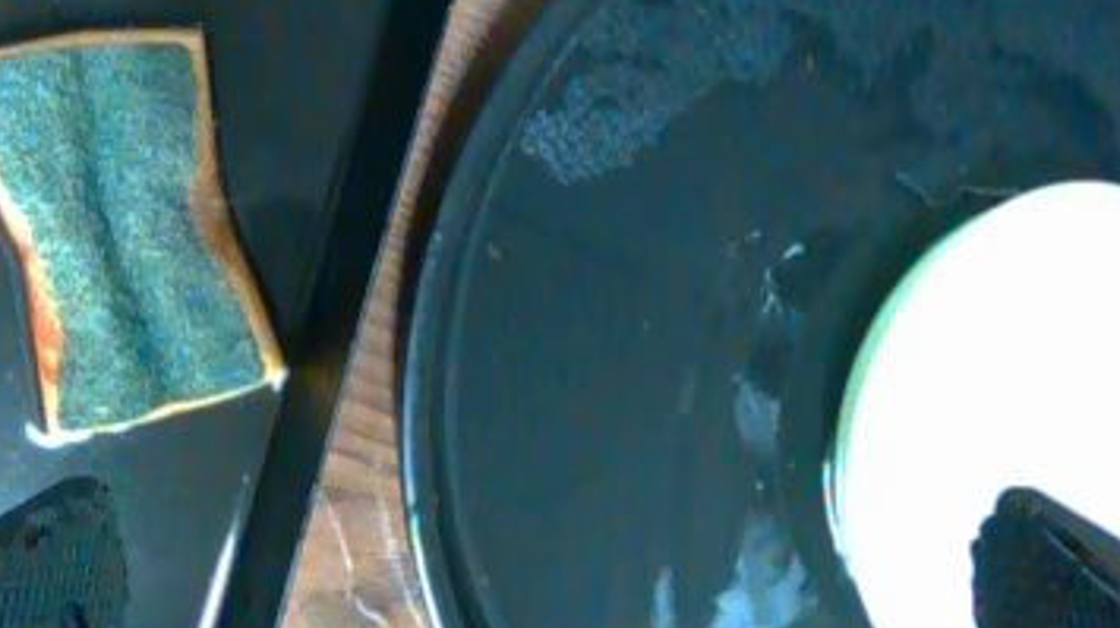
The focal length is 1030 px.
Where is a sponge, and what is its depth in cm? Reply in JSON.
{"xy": [118, 231], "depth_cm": 24.1}
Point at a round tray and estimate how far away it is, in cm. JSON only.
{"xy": [796, 20], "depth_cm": 32.7}
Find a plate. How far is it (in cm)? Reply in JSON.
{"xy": [1080, 367], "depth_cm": 36.8}
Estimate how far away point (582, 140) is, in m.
0.301
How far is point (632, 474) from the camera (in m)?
0.314
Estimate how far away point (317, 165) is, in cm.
27.7
